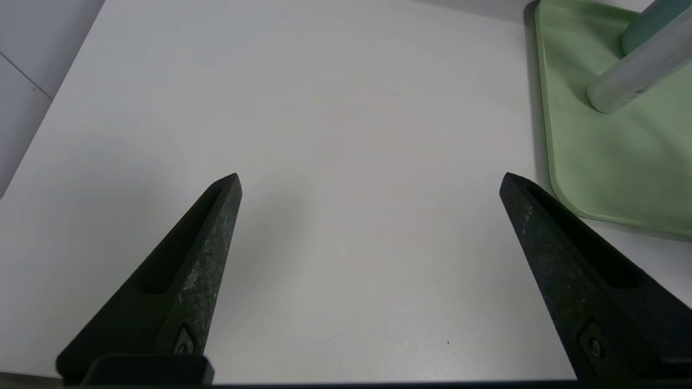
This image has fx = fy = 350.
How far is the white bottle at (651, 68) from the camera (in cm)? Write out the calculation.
Physical size ≈ 3.4 cm
Edges: (636, 48), (660, 80)
Size in pixels = √((660 - 636)² + (80 - 48)²) = 40 px
Distance = focal length · physical size / size in pixels = 350 · 3.4 / 40 = 29.8 cm
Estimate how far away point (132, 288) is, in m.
0.075
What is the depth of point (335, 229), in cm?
27.5
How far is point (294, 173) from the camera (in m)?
0.287
